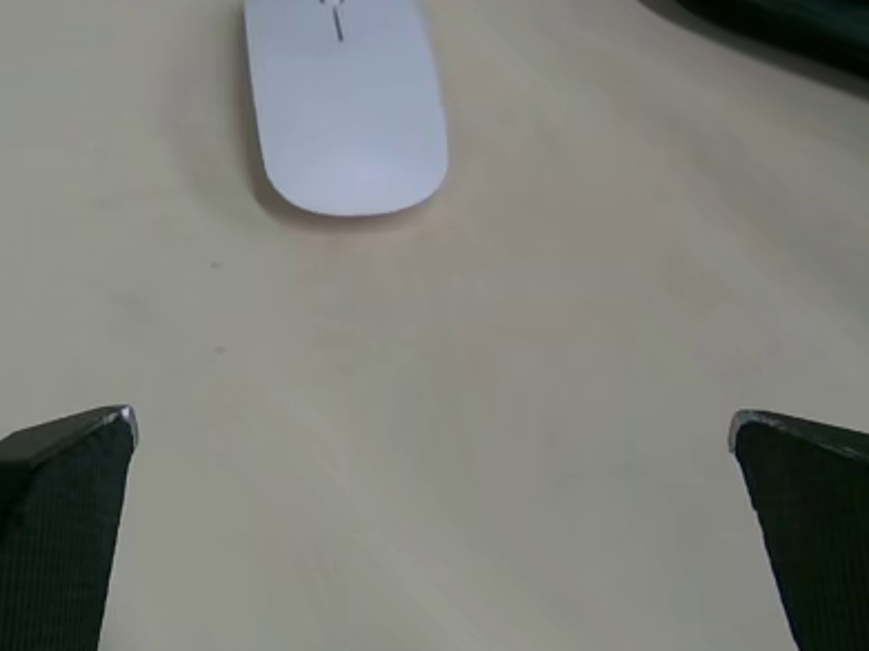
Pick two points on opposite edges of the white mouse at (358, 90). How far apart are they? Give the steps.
Physical span ≈ 5.5 cm
Endpoints: (256, 104), (439, 80)
Apparent span = √((439 - 256)² + (104 - 80)²) = 185 px
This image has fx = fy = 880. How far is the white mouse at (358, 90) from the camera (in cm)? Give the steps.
Distance = focal length · physical span / apparent span = 880 · 5.5 / 185 = 26.2 cm
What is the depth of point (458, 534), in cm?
18.4
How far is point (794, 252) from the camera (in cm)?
24.2
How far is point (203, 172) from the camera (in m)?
0.246
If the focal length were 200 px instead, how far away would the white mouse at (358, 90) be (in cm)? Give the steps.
Distance = focal length · physical span / apparent span = 200 · 5.5 / 185 = 5.9 cm
